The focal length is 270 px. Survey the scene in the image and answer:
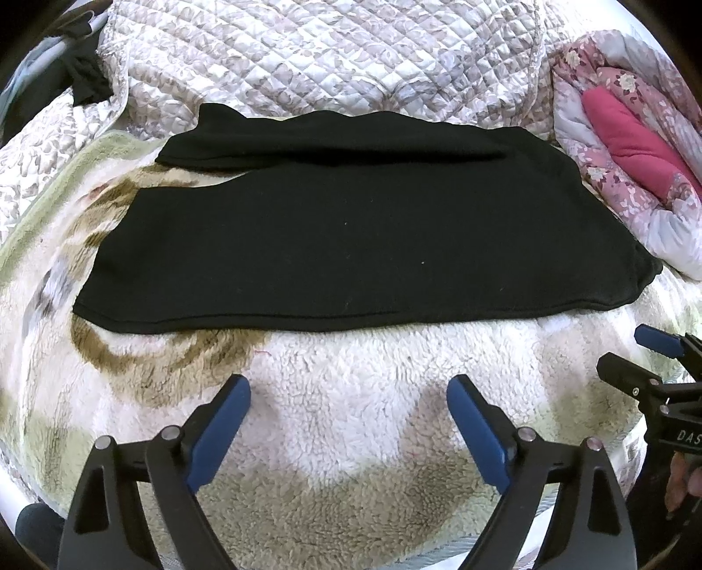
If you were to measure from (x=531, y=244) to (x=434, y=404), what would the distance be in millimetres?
148

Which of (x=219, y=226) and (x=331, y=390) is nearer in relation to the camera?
(x=331, y=390)

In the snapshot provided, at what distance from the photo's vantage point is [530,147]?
0.890 feet

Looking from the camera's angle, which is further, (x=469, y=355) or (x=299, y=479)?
(x=469, y=355)

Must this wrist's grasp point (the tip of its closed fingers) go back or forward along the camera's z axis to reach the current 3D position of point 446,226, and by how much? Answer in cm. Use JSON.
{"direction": "forward", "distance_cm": 4.7}

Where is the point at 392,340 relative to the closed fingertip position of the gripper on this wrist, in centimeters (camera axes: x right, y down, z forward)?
(2.3, -1.5, 0.1)

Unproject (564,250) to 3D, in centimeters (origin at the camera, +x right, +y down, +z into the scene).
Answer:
(17.9, -4.1, 16.5)

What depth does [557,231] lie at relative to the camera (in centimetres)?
17.8

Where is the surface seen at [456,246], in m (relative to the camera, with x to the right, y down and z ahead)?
(0.072, -0.036, 0.166)

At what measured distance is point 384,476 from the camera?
0.094 meters

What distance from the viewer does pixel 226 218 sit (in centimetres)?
18.4

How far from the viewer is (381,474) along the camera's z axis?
0.312 ft

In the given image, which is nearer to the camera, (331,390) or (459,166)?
(331,390)

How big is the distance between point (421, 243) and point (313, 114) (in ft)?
0.913

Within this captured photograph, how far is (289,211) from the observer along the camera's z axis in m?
0.186

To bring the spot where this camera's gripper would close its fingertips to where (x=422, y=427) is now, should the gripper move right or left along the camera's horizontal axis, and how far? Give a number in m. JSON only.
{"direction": "right", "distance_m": 0.034}

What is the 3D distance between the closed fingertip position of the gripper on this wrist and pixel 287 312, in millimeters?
42

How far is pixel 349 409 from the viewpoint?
4.39 inches

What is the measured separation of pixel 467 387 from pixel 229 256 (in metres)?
0.152

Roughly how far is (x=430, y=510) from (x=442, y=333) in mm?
88

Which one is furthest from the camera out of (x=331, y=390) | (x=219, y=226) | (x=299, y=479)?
(x=219, y=226)

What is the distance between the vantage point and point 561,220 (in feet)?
0.616

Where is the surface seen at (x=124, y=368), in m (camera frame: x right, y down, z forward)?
(-0.133, 0.041, 0.116)

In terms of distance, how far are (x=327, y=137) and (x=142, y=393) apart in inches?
10.85

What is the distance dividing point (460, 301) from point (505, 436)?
86mm

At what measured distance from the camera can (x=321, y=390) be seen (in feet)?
0.382

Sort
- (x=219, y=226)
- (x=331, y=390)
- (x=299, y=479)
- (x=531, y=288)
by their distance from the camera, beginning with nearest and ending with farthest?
1. (x=299, y=479)
2. (x=331, y=390)
3. (x=531, y=288)
4. (x=219, y=226)
